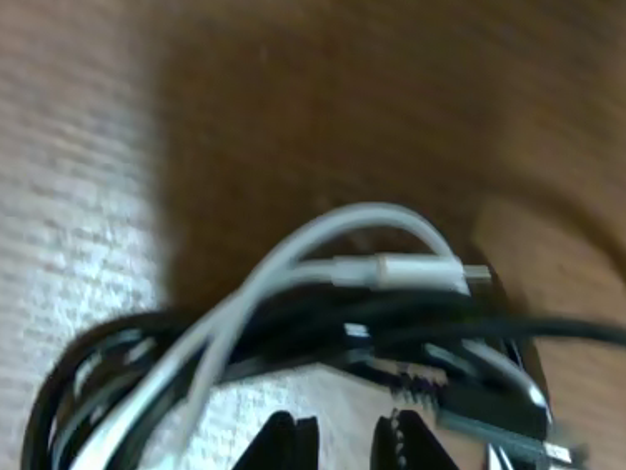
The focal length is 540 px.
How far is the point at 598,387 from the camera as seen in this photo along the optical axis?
0.420 feet

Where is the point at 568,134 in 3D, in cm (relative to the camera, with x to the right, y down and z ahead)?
(5.3, -2.1, 10.9)

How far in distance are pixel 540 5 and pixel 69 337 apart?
114mm

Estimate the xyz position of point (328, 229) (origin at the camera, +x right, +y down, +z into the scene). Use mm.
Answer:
(3, -1, 109)

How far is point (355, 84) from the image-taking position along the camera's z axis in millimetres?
103

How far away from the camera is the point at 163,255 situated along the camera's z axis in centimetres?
11.0

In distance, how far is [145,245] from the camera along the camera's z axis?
4.28 inches

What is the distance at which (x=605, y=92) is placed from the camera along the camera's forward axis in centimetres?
10.7

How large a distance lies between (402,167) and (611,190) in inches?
1.86

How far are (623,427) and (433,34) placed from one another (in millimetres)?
109

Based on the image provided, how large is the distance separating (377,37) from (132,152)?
50 mm

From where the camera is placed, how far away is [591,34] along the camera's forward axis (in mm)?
104

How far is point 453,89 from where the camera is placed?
10.5 cm

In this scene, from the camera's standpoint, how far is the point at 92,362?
114 mm

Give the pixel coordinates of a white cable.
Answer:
(360, 224)
